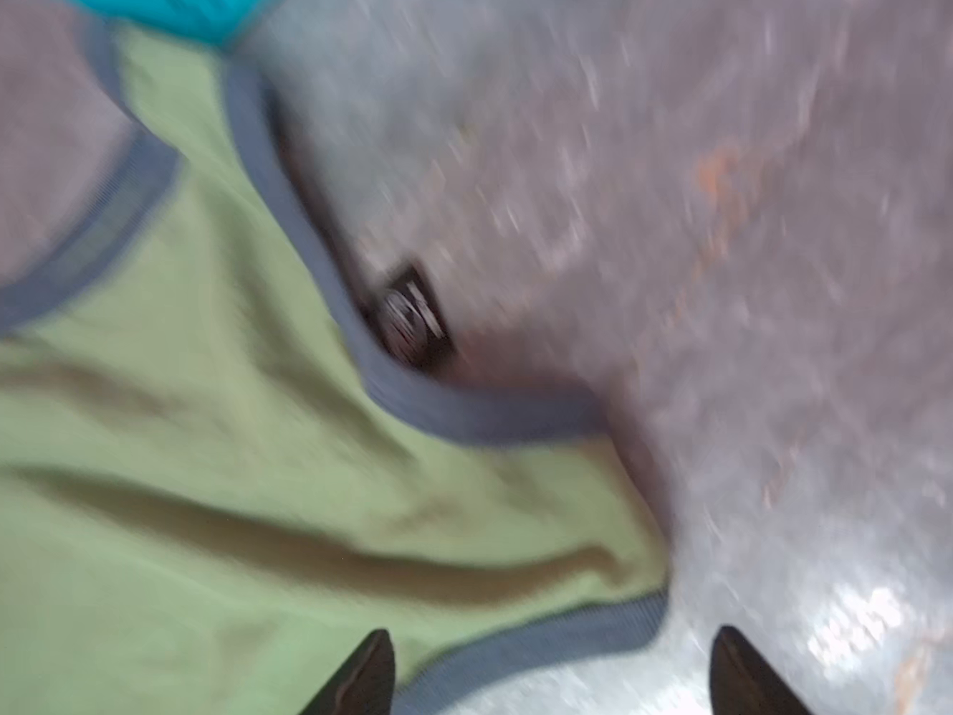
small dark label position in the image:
<413, 320>
